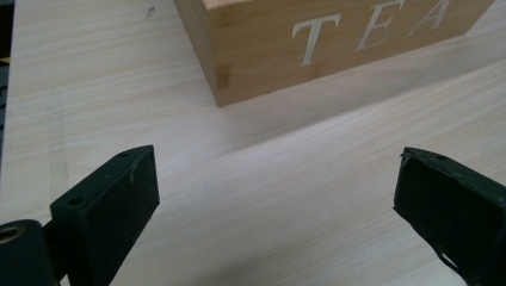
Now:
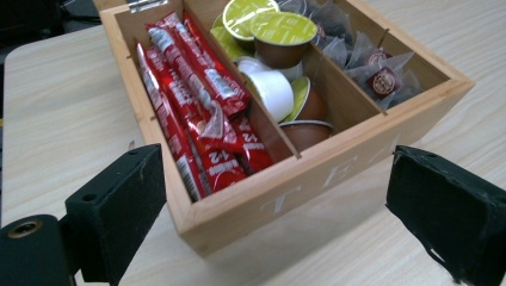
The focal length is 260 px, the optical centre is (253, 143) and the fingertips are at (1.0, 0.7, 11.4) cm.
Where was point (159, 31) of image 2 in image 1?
out of view
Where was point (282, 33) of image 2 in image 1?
out of view
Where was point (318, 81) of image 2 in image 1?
out of view
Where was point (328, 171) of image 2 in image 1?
[370, 8]
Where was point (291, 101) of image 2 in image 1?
out of view
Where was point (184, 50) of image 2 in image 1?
out of view
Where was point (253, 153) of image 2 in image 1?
out of view
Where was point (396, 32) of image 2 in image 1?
out of view
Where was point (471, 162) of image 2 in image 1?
out of view
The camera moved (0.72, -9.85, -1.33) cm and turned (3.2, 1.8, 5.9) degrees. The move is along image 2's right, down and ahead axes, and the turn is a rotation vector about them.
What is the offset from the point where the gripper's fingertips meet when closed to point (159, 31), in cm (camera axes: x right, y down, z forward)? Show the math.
Same point in image 1: out of view, so can't triangulate
Depth ≈ 21.4 cm
Right of the camera = (x - centre x) × depth / focal length = (159 - 253) × 21.4 / 260 = -7.7 cm
Down from the camera = (y - centre y) × depth / focal length = (31 - 143) × 21.4 / 260 = -9.2 cm
From the fingertips = (right, down, depth) - fingertips = (-7.7, -9.2, 21.4) - (1.0, 0.7, 11.4) = (-8.7, -9.9, 10.0) cm
Is that point where the fingertips would close? no
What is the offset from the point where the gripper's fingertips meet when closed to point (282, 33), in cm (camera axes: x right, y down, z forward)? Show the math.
Same point in image 1: out of view, so can't triangulate
Depth ≈ 19.6 cm
Right of the camera = (x - centre x) × depth / focal length = (282 - 253) × 19.6 / 260 = 2.2 cm
Down from the camera = (y - centre y) × depth / focal length = (33 - 143) × 19.6 / 260 = -8.3 cm
From the fingertips = (right, down, depth) - fingertips = (2.2, -8.3, 19.6) - (1.0, 0.7, 11.4) = (1.2, -9.0, 8.2) cm
Is that point where the fingertips would close? no
